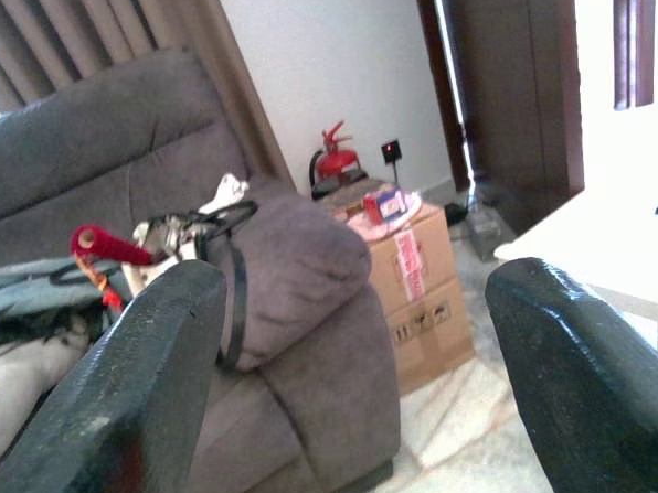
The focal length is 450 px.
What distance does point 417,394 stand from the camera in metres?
1.084

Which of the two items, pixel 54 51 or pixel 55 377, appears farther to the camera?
pixel 54 51

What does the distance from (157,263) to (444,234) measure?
23.68 inches

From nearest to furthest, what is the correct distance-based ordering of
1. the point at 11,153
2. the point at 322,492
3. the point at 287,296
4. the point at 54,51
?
the point at 287,296
the point at 322,492
the point at 11,153
the point at 54,51

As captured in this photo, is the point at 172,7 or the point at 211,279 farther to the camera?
the point at 172,7

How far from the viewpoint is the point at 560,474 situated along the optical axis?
7.3 cm

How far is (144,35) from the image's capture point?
1229 millimetres

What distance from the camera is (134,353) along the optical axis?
0.206 feet

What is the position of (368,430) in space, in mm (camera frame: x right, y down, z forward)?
(72, 341, 822)

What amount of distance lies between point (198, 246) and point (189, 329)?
0.756 metres

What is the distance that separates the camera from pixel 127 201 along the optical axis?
3.430ft

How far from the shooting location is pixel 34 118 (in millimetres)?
1012

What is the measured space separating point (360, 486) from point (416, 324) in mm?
362

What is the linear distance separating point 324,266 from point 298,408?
263mm

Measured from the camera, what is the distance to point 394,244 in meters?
0.953

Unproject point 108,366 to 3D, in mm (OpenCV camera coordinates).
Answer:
(-30, 16, 60)

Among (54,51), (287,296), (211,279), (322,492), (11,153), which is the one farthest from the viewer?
(54,51)

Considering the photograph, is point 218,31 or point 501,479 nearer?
point 501,479

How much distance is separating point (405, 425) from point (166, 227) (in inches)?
27.03

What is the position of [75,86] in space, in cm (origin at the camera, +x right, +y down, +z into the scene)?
(-60.6, -38.3, 106.7)

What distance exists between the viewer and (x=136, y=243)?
3.059 ft

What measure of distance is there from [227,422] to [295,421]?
0.125 meters

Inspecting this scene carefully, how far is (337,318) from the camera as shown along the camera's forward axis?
0.728 metres
